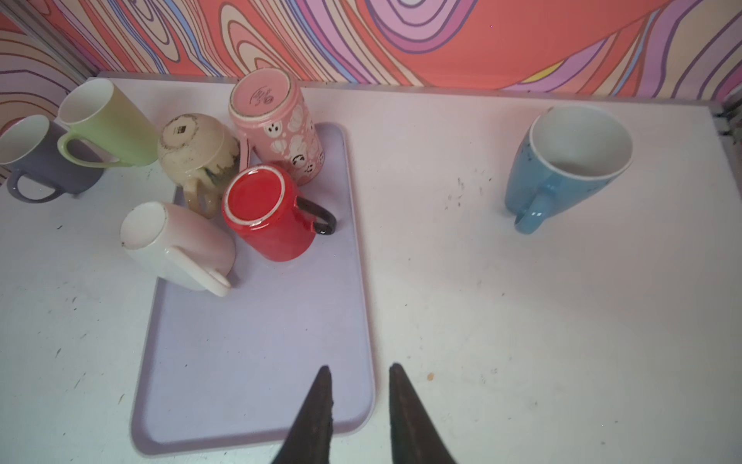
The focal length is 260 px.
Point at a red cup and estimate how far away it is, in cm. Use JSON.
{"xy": [271, 216], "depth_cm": 26.4}
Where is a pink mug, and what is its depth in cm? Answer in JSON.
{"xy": [269, 113], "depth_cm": 27.5}
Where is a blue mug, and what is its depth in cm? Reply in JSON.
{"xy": [573, 155], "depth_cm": 27.2}
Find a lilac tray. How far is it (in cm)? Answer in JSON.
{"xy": [235, 352], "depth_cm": 30.1}
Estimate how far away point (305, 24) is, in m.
0.42
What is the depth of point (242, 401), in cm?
28.1
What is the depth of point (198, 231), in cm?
28.8
